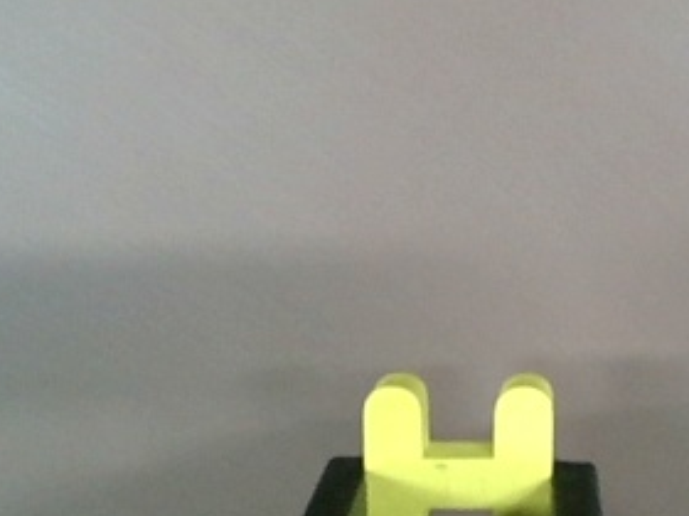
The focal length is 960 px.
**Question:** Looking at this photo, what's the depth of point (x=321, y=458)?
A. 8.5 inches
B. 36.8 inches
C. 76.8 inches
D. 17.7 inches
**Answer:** A.

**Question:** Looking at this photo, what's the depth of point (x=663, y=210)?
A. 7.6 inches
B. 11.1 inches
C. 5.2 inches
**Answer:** A.

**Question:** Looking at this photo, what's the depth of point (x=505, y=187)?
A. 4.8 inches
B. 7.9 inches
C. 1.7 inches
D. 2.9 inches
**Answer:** B.

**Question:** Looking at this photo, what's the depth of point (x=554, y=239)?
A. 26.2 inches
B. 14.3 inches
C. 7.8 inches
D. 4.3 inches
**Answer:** C.

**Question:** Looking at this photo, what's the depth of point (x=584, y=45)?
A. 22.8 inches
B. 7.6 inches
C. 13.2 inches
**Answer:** B.

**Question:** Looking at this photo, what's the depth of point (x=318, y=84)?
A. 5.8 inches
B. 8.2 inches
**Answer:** B.

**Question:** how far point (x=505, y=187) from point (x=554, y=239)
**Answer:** 0.6 inches

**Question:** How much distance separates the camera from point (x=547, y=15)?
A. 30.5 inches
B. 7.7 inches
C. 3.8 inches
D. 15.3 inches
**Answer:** B.

